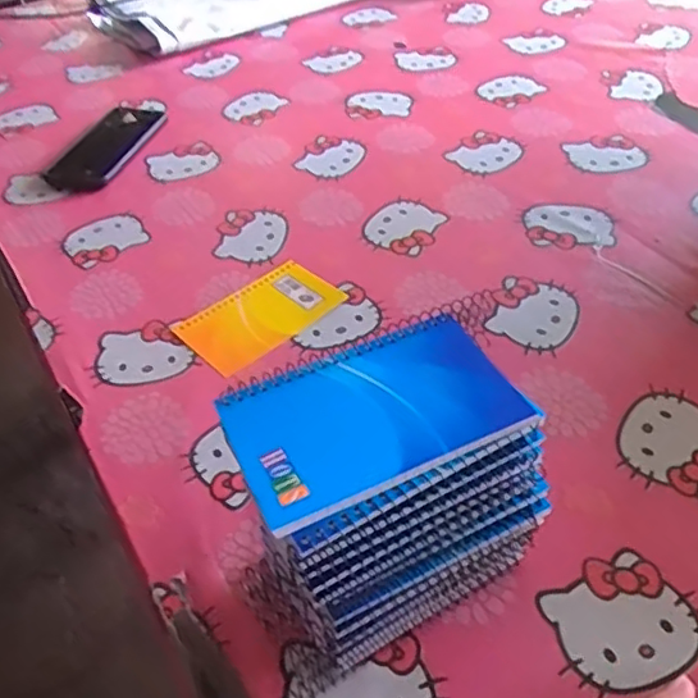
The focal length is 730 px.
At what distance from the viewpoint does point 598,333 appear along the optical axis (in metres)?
0.57

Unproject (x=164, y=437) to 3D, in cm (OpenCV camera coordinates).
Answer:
(-13.3, 6.4, 52.4)

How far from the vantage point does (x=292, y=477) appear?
1.032 ft

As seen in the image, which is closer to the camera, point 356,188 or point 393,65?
point 356,188

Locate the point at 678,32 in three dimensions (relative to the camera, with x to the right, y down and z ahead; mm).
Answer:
(441, -424, 972)

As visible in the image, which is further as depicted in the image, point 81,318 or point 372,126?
point 372,126

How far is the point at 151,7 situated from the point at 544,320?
830mm

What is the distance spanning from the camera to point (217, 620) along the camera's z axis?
16.40 inches

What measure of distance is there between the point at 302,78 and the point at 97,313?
0.47 metres

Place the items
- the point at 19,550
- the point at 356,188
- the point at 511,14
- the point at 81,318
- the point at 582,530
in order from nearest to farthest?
the point at 582,530 < the point at 81,318 < the point at 356,188 < the point at 511,14 < the point at 19,550

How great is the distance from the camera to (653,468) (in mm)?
480

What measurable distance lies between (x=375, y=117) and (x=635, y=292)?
396 millimetres

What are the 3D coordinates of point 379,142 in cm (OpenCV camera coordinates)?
(3.5, -23.1, 81.5)

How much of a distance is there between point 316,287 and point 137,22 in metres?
0.65

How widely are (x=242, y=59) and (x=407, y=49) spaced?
0.742 feet

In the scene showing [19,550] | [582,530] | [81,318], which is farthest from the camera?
[19,550]

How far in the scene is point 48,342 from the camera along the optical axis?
24.51 inches

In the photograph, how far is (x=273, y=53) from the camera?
1010 millimetres

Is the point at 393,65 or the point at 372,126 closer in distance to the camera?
the point at 372,126

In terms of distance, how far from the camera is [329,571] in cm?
32.2

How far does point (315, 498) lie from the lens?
1.007 feet

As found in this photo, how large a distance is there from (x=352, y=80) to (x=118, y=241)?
40.2 centimetres

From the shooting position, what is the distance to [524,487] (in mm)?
368
